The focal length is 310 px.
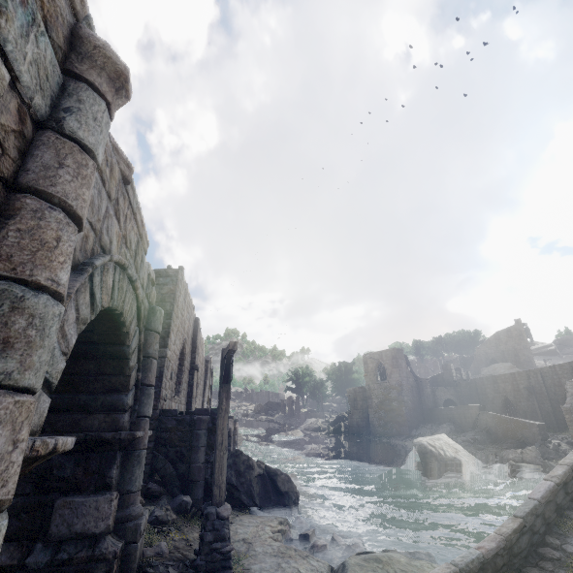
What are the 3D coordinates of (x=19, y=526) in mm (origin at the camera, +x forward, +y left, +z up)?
(5038, 4326, -3909)

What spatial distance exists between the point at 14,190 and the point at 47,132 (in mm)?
563

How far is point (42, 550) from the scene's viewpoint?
493 centimetres

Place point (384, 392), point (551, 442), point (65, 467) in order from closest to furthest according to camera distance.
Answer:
point (65, 467) < point (551, 442) < point (384, 392)

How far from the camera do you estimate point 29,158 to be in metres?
2.27

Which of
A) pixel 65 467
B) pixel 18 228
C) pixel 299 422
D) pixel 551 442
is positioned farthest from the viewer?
pixel 299 422

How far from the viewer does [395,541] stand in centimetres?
1329

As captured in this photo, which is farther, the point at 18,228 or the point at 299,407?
the point at 299,407

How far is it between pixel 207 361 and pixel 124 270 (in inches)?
1069

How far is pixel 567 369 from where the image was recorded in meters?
33.1

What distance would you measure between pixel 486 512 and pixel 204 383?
23.3 meters

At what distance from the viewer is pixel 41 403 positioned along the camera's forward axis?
2.70 m

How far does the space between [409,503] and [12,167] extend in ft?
84.8

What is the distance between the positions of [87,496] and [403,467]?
101ft

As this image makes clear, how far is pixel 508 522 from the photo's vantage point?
23.9 ft

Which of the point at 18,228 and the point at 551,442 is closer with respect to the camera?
the point at 18,228

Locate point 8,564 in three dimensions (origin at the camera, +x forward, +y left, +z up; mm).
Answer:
(4688, 4206, -4214)

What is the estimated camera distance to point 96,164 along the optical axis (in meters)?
2.78

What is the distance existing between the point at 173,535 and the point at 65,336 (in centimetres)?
735

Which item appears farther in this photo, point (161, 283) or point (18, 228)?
point (161, 283)

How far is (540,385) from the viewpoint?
35.3m

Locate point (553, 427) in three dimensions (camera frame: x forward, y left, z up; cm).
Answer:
(3369, -2952, -1560)

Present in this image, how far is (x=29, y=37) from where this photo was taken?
7.06 ft
